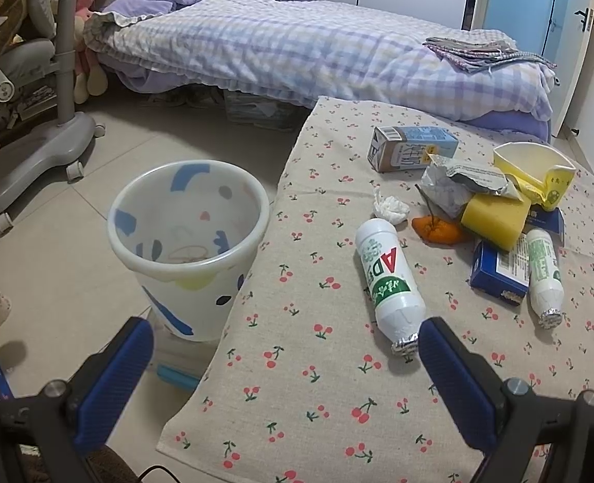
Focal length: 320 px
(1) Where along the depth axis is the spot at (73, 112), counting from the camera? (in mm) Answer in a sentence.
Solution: Relative to the camera, the spot at (73, 112) sits at a depth of 907 millimetres.
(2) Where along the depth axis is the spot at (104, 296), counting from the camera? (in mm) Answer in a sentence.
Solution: Relative to the camera, the spot at (104, 296) sits at a depth of 575 millimetres.
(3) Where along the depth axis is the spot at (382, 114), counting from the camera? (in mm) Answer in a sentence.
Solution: Relative to the camera, the spot at (382, 114) sits at a depth of 508 millimetres.
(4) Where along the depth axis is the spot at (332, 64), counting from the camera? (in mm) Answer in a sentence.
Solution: Relative to the camera, the spot at (332, 64) sits at a depth of 622 millimetres.
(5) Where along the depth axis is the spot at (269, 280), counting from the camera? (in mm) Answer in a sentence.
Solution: Relative to the camera, the spot at (269, 280) sits at a depth of 267 millimetres.
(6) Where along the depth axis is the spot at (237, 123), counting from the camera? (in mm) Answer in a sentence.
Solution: Relative to the camera, the spot at (237, 123) sits at a depth of 1112 millimetres.
